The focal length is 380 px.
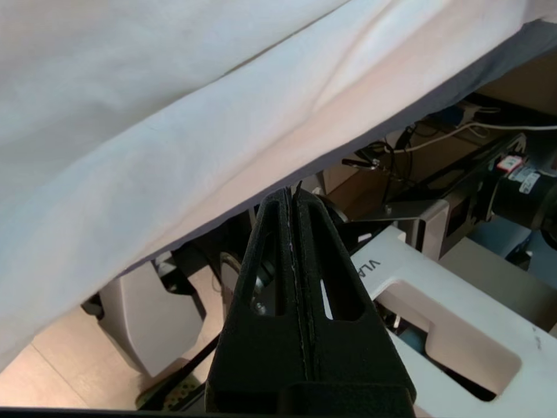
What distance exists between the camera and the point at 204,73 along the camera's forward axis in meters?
0.158

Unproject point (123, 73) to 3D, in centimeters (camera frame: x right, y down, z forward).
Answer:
(-5.9, -5.2, 14.2)

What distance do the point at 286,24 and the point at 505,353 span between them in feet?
1.168

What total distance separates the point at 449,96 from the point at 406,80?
16.1cm

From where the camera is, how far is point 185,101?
14.8 cm

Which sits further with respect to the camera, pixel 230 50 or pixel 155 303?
pixel 155 303

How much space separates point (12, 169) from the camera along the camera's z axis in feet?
0.427

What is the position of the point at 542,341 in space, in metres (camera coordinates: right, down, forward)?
(0.242, 0.122, 0.362)

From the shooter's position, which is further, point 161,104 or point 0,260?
point 161,104

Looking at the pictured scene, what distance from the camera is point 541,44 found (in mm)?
487

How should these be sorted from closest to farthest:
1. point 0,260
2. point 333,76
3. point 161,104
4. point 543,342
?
point 0,260 < point 161,104 < point 333,76 < point 543,342

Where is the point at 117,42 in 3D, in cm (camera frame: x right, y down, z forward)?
(-6.0, -6.2, 13.8)

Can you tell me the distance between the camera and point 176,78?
0.152 metres

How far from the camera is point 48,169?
0.445 ft

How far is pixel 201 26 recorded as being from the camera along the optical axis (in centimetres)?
15.4

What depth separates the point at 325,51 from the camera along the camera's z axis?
0.177m

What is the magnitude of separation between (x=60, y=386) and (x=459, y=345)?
1032mm

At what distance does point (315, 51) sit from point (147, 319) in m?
0.662

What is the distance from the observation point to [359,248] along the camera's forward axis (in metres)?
0.472

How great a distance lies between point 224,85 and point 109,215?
6.9 cm

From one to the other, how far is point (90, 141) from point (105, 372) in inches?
45.55

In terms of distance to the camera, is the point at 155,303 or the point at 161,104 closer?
the point at 161,104

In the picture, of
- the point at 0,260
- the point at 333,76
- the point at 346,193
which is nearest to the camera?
the point at 0,260
